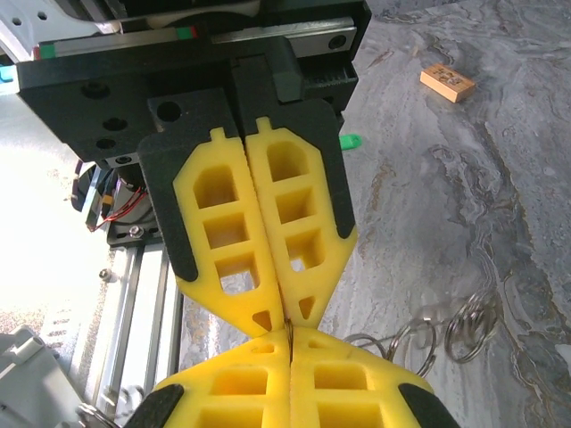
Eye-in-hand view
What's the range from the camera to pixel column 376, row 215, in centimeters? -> 33.8 cm or so.
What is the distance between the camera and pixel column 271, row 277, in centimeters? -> Looks like 9.4 cm.
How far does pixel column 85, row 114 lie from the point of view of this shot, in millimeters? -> About 95 mm.
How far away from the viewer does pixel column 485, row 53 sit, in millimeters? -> Around 460 mm.
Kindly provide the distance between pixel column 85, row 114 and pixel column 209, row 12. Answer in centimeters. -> I get 4.5 cm.
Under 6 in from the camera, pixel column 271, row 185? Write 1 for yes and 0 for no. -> 1
